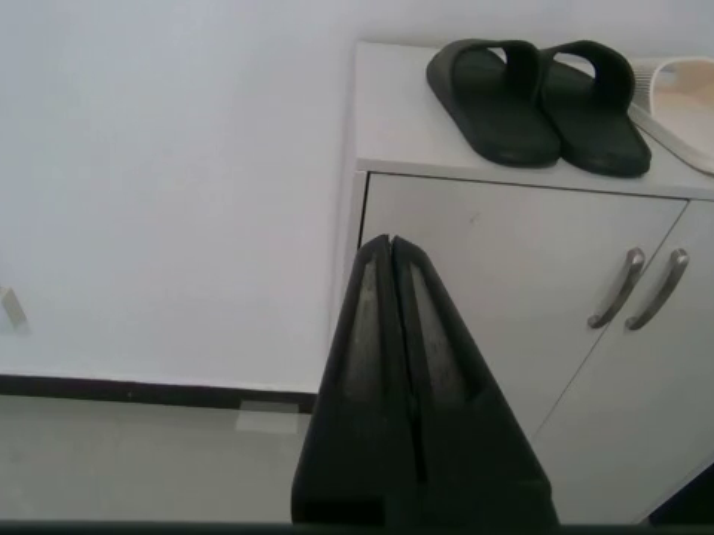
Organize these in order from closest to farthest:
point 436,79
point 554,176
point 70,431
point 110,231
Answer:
point 554,176, point 436,79, point 110,231, point 70,431

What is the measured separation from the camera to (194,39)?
0.607m

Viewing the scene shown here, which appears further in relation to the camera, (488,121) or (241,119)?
(241,119)

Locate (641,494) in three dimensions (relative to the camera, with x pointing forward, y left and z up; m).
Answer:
(0.785, -0.468, -0.374)

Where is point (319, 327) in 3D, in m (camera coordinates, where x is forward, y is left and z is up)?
(0.938, 0.076, -0.118)

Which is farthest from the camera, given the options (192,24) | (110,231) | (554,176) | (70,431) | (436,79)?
(70,431)

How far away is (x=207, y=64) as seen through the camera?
626 mm

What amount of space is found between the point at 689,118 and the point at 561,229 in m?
0.195

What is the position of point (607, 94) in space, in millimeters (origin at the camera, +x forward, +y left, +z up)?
(470, -242, 168)

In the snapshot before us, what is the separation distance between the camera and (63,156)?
0.697m

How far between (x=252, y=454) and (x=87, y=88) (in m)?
0.769

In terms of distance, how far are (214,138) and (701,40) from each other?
669mm

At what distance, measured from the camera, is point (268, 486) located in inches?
39.16

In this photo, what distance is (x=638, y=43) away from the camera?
63.5 centimetres

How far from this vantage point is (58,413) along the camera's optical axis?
1034mm

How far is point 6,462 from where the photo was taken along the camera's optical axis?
95.7 centimetres

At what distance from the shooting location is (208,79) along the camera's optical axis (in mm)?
637

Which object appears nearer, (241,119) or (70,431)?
(241,119)

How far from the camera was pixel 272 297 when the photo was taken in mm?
884

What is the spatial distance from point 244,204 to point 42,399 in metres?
0.724

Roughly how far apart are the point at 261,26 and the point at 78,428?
0.914 metres

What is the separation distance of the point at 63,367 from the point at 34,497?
0.832 feet

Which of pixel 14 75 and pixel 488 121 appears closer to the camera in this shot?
pixel 488 121
